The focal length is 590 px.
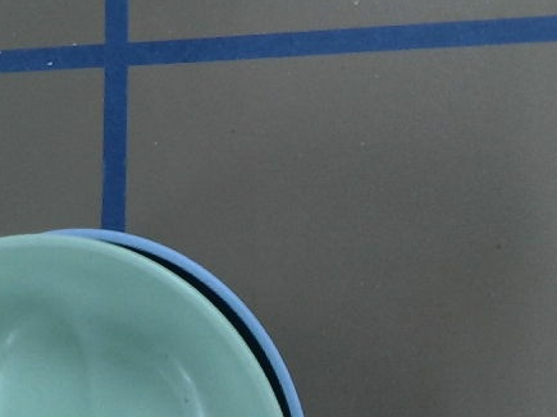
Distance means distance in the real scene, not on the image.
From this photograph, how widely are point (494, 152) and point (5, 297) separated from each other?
0.180 metres

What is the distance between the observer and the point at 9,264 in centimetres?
17.7

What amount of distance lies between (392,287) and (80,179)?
130 mm

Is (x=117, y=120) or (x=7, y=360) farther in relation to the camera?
(x=117, y=120)

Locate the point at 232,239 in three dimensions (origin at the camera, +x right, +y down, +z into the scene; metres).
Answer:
(-0.018, 0.012, 0.231)

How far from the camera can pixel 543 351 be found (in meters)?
0.221

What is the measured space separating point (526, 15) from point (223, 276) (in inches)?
6.05

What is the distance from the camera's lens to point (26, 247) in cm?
17.4

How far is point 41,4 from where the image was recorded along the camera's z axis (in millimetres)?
241

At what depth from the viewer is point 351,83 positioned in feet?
0.759

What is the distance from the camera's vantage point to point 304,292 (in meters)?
0.228

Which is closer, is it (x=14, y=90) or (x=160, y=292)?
(x=160, y=292)

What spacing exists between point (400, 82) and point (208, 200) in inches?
3.45

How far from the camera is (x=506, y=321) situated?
22.3 cm

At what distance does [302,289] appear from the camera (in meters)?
0.228

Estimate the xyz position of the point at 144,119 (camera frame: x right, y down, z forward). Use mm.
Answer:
(-55, -36, 236)

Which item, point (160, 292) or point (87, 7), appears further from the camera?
point (87, 7)

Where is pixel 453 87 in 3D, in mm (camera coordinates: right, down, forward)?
(67, -46, 229)

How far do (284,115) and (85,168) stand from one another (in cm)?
8.4

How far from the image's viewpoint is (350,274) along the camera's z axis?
0.745 feet

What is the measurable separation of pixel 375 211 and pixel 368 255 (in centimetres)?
1.7
